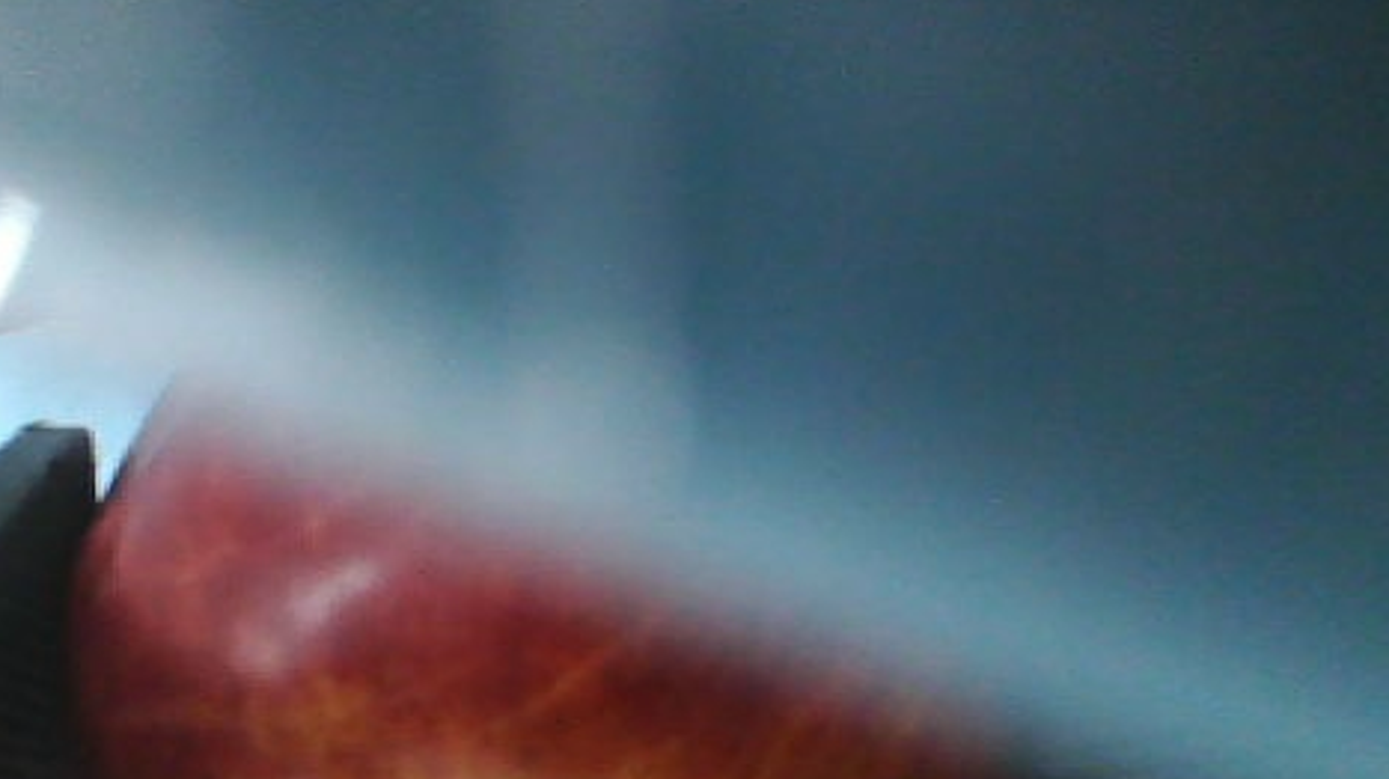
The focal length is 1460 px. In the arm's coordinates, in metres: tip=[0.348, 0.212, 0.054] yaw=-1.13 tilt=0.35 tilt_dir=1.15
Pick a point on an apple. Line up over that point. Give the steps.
Apple: pixel (367, 709)
Spot straight below the gripper: (574, 539)
Offset right in the picture ≈ -0.002 m
Offset up in the picture ≈ 0.004 m
Picture right, in the arm's axes = (cos(yaw), sin(yaw)) = (cos(-1.13), sin(-1.13)) = (0.427, -0.904)
Picture up, in the arm's axes = (-sin(yaw), cos(yaw)) = (0.904, 0.427)
Move = offset right × picture right + offset up × picture up = -0.002 × (0.427, -0.904) + 0.004 × (0.904, 0.427) = (0.003, 0.004) m
Target = tip + move = (0.348, 0.212) + (0.003, 0.004) = (0.351, 0.216) m
Length of the move = √(0.003² + 0.004²) = 0.005 m
Lined up before the move (within 0.02 m)? 0.005 < 0.02, so yes
